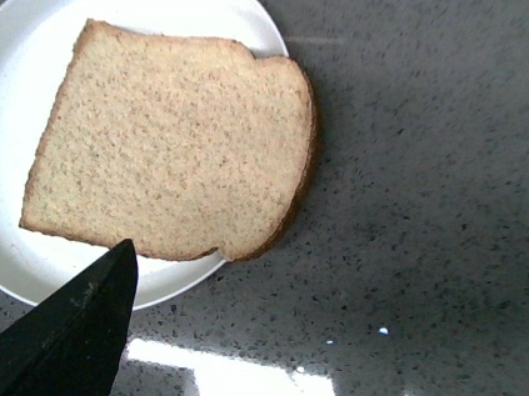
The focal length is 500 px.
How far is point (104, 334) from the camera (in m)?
0.085
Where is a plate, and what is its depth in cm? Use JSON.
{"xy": [6, 76], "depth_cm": 27.6}
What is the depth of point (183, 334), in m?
0.232
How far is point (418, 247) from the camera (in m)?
0.230
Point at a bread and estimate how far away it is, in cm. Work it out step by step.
Location: (179, 143)
Edge pixels: (151, 256), (200, 37)
Size in pixels = √((200 − 151)² + (256 − 37)²) = 224 px
True size ≈ 10.5 cm
Distance = focal length × true size / size in pixels = 500 × 10.5 / 224 = 23.4 cm
